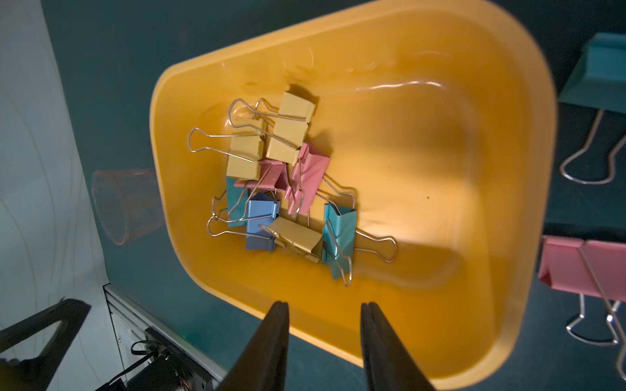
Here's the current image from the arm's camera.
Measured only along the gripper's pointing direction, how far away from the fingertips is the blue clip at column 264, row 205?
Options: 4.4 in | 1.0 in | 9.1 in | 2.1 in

4.4 in

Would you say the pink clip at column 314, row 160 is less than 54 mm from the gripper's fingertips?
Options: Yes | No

No

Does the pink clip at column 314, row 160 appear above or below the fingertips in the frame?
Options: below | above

above

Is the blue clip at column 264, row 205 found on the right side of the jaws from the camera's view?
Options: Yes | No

No

